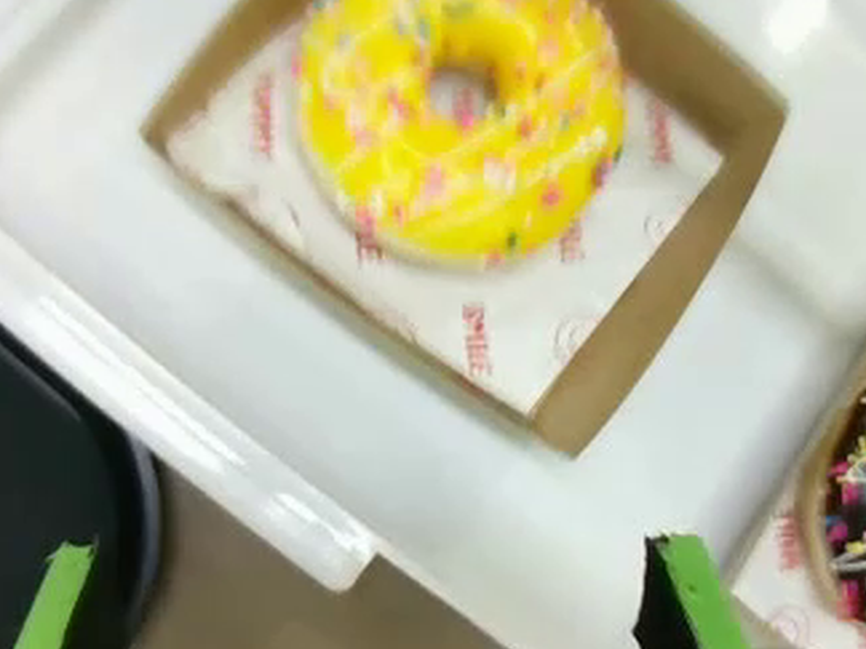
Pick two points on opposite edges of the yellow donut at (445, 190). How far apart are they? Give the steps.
True size ≈ 8.9 cm
Opposite edges: (300, 100), (624, 100)
Size in pixels = 624 − 300 = 324 px
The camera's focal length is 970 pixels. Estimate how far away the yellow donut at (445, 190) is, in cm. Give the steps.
Distance = focal length × true size / size in pixels = 970 × 8.9 / 324 = 26.6 cm
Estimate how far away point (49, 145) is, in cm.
25.8
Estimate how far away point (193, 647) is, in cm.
25.0
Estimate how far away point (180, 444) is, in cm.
23.6
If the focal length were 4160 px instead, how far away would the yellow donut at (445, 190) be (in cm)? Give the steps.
Distance = focal length × true size / size in pixels = 4160 × 8.9 / 324 = 114.3 cm
